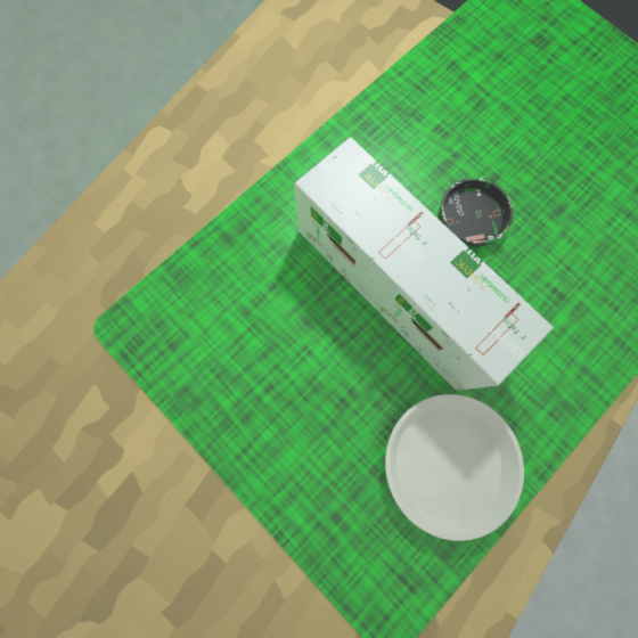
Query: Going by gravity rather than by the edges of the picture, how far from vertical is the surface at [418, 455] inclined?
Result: 90 deg
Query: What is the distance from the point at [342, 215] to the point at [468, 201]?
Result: 6.4 inches
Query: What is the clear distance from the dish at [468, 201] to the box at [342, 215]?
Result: 1.6 inches
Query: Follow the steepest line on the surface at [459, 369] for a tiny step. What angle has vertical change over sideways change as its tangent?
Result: 90 deg
